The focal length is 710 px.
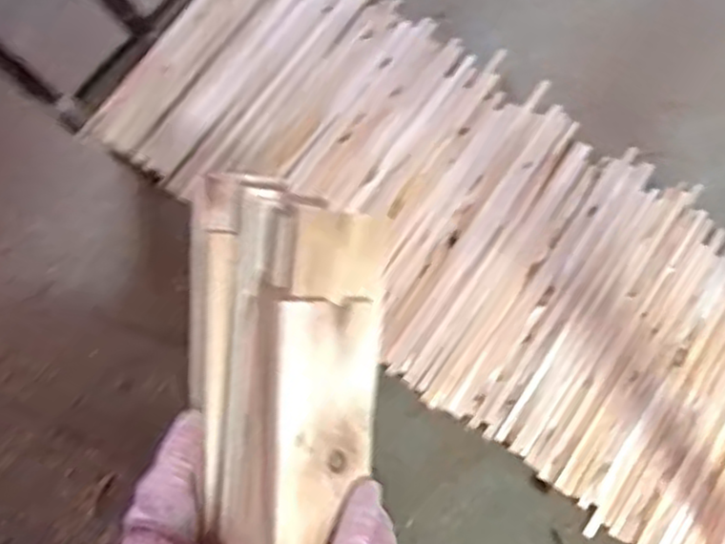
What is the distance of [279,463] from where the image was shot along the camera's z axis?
1.569 ft

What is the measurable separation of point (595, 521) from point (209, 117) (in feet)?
3.053

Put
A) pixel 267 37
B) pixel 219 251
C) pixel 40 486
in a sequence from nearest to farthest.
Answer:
pixel 219 251
pixel 267 37
pixel 40 486

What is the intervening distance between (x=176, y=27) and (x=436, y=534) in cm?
102.4

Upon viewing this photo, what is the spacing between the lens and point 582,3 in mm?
1512

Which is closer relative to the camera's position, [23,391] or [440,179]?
[440,179]

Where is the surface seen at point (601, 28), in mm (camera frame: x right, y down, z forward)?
(528, -540, 1491)

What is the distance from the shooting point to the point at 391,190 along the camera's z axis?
1.196 m

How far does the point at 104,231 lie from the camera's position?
5.162 feet

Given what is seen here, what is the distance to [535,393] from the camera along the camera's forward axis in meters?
1.064

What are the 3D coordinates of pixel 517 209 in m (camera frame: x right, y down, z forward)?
(0.259, -0.104, 1.149)

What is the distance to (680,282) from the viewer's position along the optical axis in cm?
106.1

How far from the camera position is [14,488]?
148.2 cm

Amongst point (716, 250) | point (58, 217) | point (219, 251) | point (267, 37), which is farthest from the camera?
point (58, 217)

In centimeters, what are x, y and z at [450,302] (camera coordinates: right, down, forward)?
(14.5, 4.8, 113.2)

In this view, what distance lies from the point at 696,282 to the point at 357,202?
56.9 centimetres

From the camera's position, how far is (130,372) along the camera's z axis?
4.874 feet

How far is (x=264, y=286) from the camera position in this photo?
0.538 metres

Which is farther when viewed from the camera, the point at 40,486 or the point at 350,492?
the point at 40,486

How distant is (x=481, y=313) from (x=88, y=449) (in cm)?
83.5

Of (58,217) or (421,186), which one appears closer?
(421,186)

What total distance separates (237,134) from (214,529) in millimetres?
845

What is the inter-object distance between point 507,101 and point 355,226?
2.615 ft
